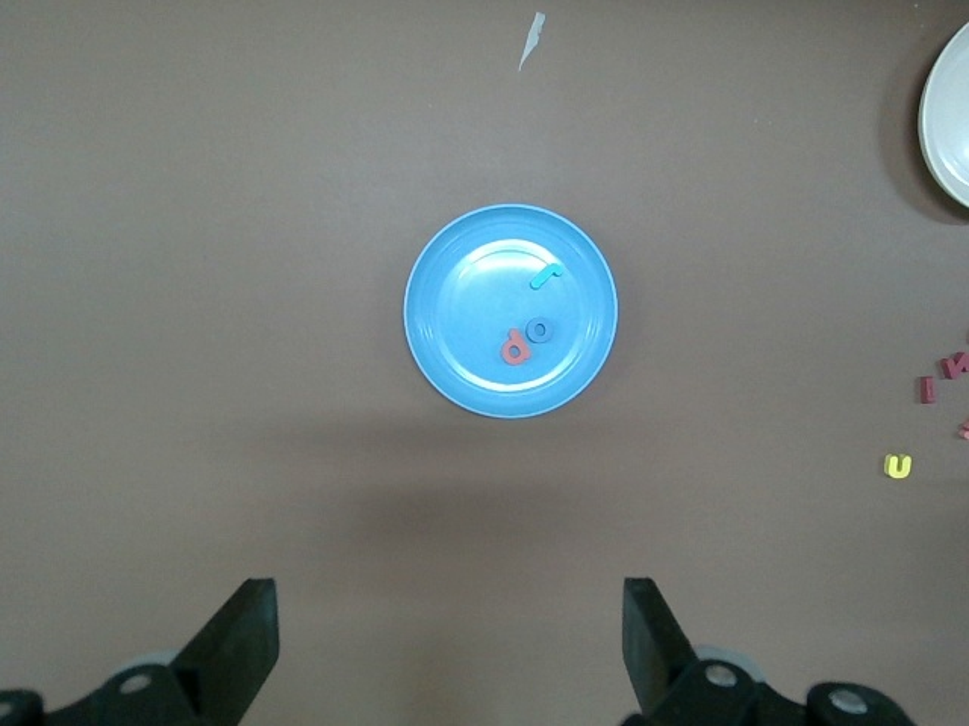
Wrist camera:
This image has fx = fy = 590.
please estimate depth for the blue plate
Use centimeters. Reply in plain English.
The blue plate lies at roughly 56.1cm from the camera.
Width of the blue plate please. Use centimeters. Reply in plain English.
The span of the blue plate from edge to edge is 19.6cm.
